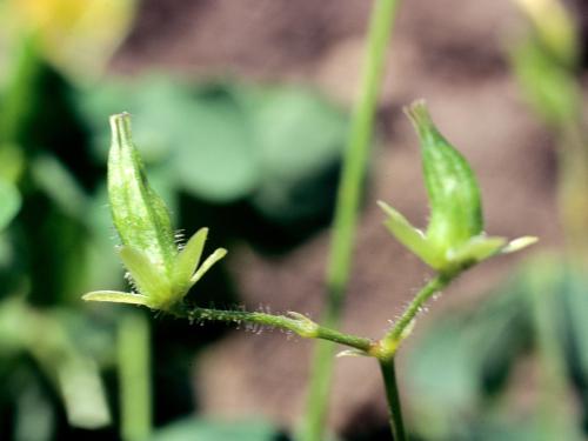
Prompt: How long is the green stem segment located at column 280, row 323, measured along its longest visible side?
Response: 0.011 meters.

